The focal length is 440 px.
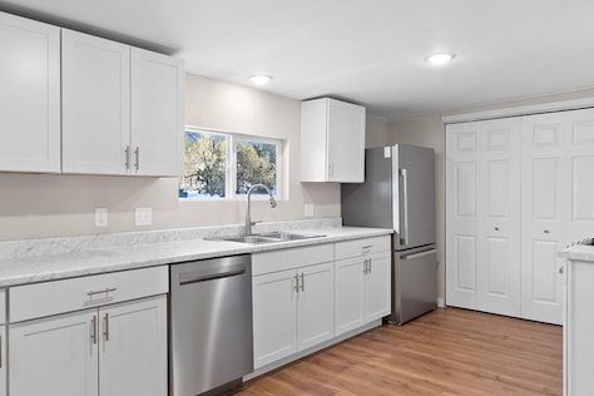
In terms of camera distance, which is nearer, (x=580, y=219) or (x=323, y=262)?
(x=323, y=262)

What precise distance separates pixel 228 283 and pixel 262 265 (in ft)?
1.10

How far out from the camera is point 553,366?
3.28m

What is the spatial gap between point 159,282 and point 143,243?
2.35 ft

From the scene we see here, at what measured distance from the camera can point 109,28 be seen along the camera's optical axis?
247 centimetres

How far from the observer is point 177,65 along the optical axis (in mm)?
2862

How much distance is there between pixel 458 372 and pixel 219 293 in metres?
1.78

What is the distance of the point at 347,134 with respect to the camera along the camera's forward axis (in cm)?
442

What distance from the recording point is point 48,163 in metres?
2.28

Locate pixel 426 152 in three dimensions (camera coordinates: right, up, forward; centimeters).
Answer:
(136, 48, 473)

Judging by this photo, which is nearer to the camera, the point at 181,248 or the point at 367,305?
the point at 181,248

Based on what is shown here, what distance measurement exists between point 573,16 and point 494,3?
538 millimetres

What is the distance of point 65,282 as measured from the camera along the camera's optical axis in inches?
78.6

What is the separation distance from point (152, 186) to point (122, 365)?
50.9 inches

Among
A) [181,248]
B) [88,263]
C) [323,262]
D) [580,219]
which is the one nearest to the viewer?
[88,263]

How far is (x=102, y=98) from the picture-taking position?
8.18 ft

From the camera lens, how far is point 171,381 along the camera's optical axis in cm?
244

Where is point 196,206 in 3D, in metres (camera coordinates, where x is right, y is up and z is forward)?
(-0.78, -0.06, 3.41)

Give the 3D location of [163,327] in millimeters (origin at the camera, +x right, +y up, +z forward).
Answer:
(-728, -706, 2395)

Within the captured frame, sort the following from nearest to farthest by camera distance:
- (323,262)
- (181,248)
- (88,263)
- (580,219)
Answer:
(88,263) < (181,248) < (323,262) < (580,219)

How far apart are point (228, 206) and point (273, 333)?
113 centimetres

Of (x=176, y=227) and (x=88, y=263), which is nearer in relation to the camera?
(x=88, y=263)

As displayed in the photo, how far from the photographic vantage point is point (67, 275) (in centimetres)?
200
